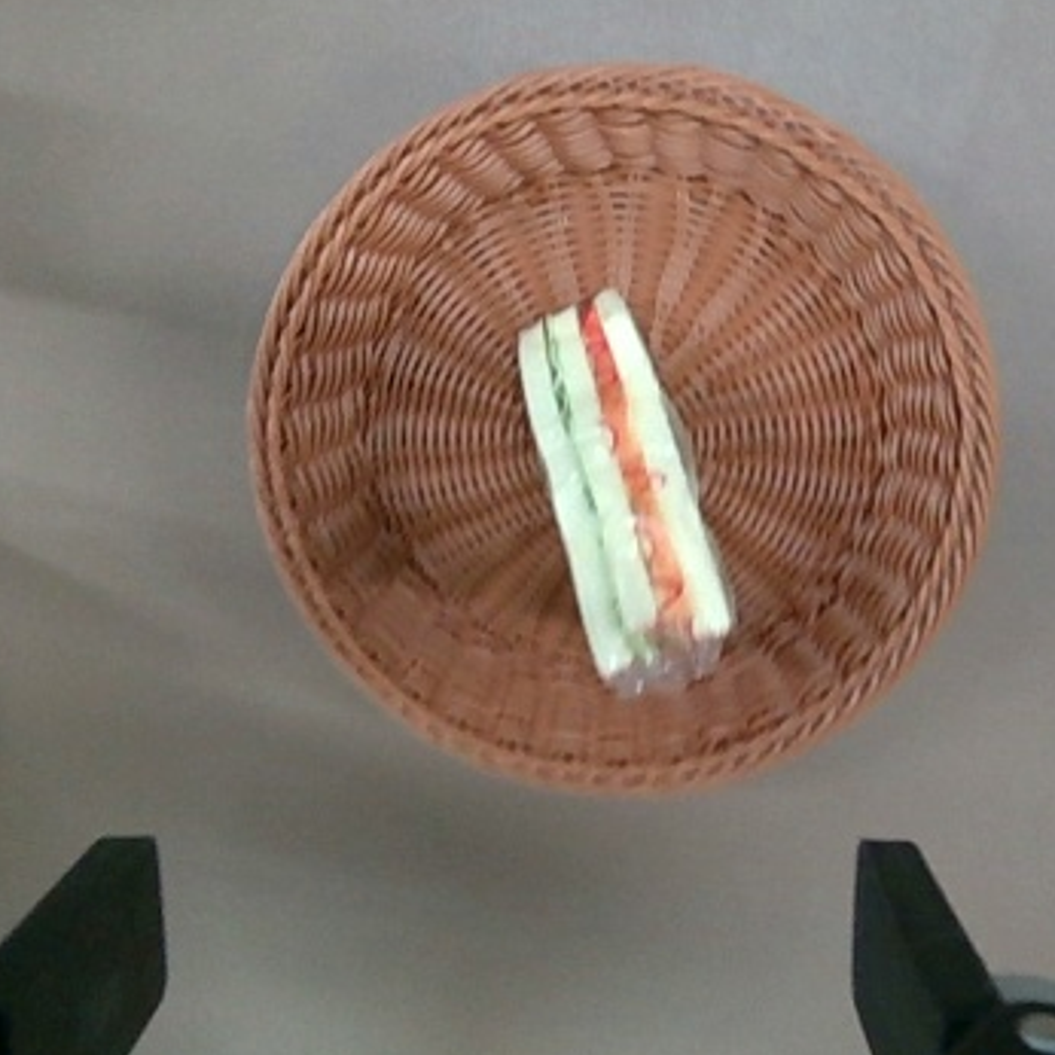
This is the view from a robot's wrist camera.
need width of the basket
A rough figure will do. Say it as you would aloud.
twelve inches
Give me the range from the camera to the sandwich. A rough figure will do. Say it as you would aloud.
seventeen inches
